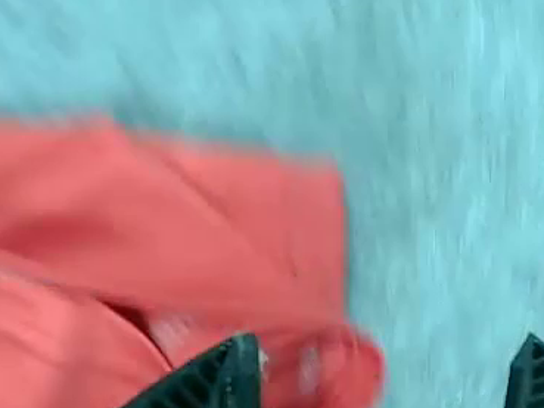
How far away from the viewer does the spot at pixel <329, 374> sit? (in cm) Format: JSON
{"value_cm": 23.9}
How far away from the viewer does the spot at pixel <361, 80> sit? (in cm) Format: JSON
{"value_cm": 25.7}
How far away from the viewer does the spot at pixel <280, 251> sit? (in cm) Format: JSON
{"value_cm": 23.7}
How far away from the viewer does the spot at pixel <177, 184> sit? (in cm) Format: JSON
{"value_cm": 22.2}
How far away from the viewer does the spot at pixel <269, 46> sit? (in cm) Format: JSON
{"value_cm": 24.2}
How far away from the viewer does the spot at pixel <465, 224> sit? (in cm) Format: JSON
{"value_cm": 27.3}
